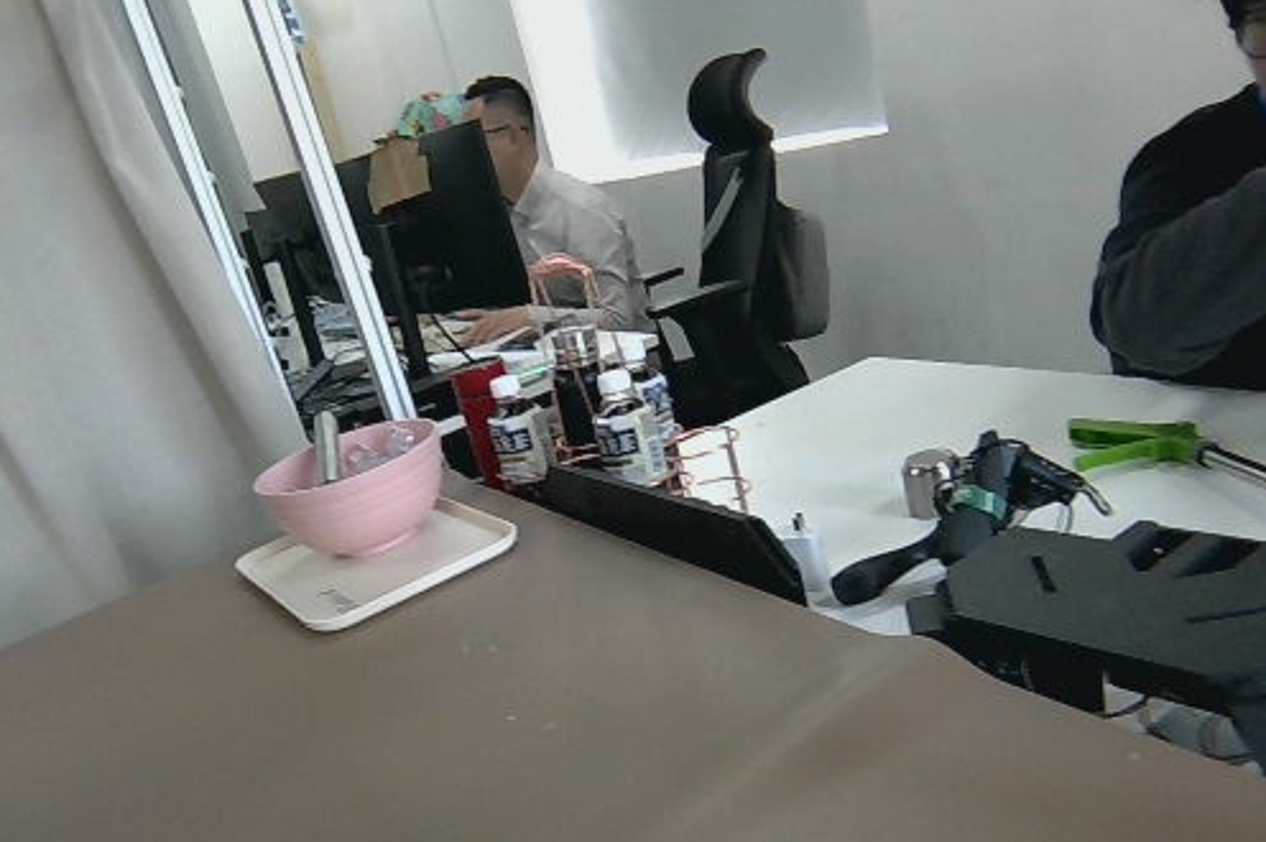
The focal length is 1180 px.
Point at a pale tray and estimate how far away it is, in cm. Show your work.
Position in the image: (327, 595)
Endpoints: (269, 594), (517, 532)
Span in pixels = √((517 - 269)² + (594 - 532)²) = 256 px
Real span ≈ 27.2 cm
Depth = focal length × real span / span in pixels = 1180 × 27.2 / 256 = 125.4 cm
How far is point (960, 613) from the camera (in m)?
0.740
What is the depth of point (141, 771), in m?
0.923
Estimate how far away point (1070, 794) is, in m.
0.581
